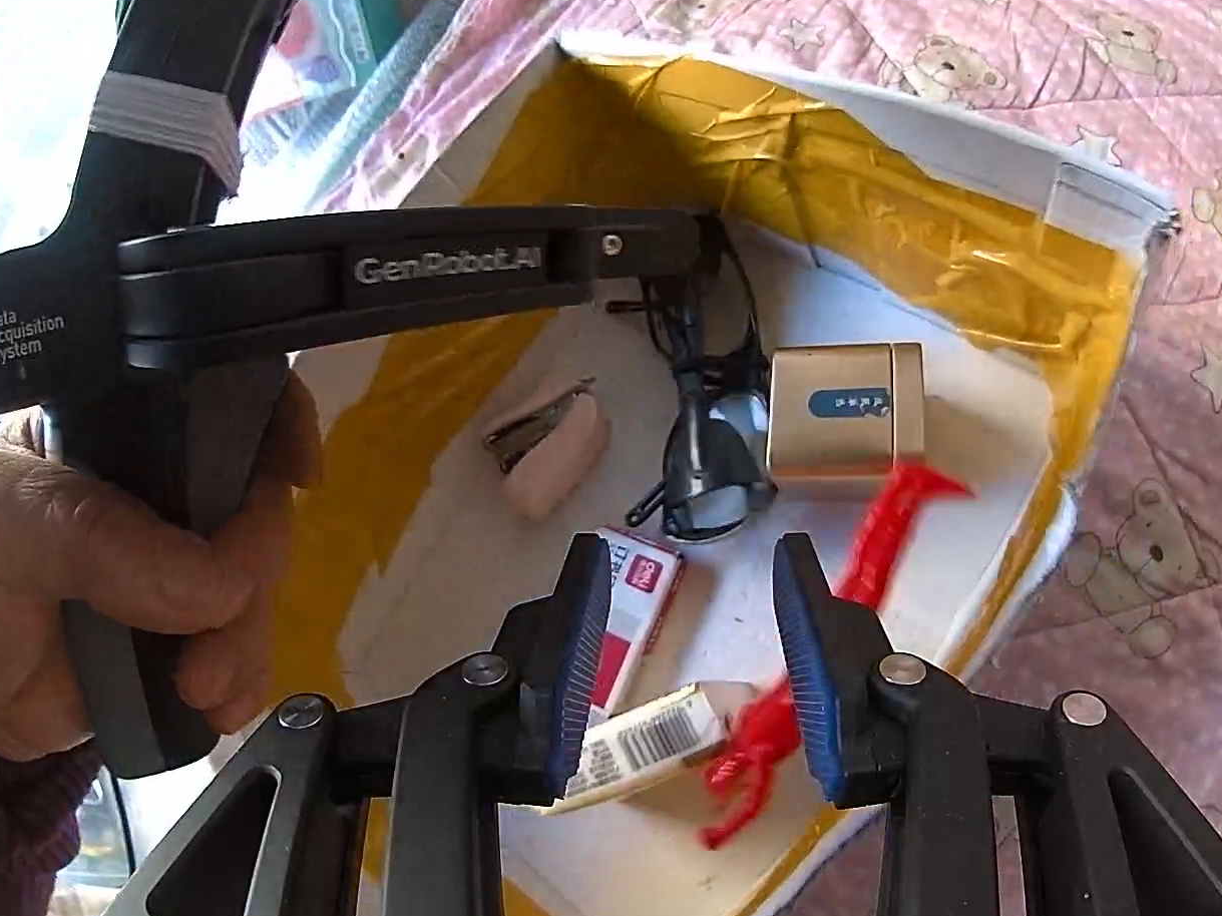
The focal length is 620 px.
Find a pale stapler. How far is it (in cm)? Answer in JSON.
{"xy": [548, 446], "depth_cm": 25.3}
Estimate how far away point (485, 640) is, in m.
0.253
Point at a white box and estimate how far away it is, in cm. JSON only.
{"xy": [994, 135], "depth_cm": 13.2}
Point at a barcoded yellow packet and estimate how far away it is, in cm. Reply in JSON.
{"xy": [644, 747], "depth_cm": 16.5}
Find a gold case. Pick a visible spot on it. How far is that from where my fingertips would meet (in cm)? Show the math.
Where the fingertips would meet: at (689, 563), depth ≈ 12.9 cm
Gold case: at (844, 421), depth ≈ 19.0 cm
Forward = object depth − fingertip depth = 19.0 − 12.9 = 6.1 cm
Right of the fingertips ≈ 4.9 cm
Down from the fingertips ≈ -2.8 cm
Distance = √(forward² + right² + down²) = √(6.1² + 4.9² + (-2.8)²) = 8.3 cm
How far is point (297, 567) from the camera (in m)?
0.220
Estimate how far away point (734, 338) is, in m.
0.257
